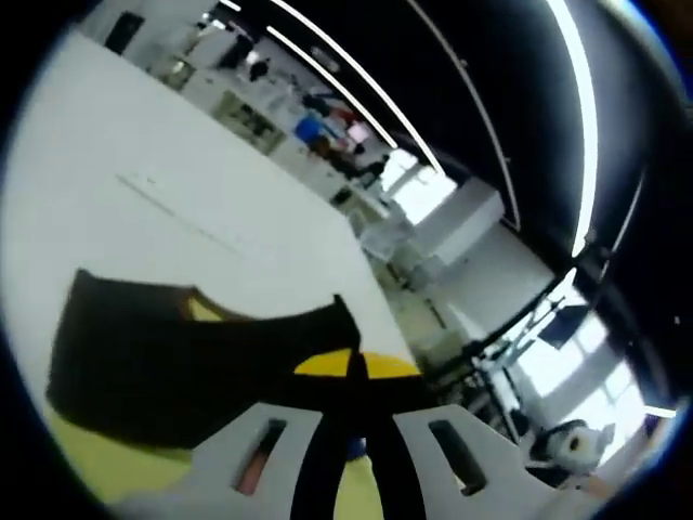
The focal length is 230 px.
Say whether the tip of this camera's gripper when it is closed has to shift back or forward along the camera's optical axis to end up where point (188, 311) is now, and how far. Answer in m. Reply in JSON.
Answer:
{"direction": "forward", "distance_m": 0.076}

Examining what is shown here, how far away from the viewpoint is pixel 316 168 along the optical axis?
2.122 meters

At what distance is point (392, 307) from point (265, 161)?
8.526 feet

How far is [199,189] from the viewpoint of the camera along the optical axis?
1.162 feet

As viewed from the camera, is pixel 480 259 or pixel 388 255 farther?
pixel 480 259

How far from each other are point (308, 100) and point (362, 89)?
1.394 m

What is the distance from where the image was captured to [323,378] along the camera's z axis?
3.27 inches

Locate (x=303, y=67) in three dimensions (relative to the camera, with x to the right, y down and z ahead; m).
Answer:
(-1.264, -4.588, 4.146)

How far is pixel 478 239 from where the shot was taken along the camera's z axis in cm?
452.0

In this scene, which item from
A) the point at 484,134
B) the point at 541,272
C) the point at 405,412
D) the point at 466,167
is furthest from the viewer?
the point at 466,167

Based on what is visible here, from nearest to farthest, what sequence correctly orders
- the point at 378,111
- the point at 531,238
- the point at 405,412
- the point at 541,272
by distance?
the point at 405,412
the point at 541,272
the point at 531,238
the point at 378,111

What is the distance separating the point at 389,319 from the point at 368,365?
1.832ft

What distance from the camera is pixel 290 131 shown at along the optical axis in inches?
76.09

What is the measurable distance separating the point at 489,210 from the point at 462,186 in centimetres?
79.0

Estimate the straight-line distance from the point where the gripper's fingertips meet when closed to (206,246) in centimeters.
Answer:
28.2

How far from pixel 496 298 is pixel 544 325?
2.978 meters

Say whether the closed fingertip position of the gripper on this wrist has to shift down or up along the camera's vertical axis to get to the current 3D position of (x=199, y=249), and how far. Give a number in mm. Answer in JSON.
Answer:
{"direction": "up", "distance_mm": 58}

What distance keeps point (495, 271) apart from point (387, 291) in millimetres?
2459

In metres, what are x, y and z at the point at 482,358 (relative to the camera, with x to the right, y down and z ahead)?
(0.391, 0.316, 0.580)

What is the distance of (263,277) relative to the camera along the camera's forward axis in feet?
1.161

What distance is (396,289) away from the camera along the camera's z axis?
3763 mm

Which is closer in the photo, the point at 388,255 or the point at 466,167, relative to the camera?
the point at 388,255

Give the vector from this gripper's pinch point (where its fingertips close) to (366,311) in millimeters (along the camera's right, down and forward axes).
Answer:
(30, 88, 435)

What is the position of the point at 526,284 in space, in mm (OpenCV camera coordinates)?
(3254, 552, 3465)

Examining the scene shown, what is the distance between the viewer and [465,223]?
3.874 metres

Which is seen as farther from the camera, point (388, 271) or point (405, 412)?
point (388, 271)

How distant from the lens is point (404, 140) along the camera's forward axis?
5.696 meters
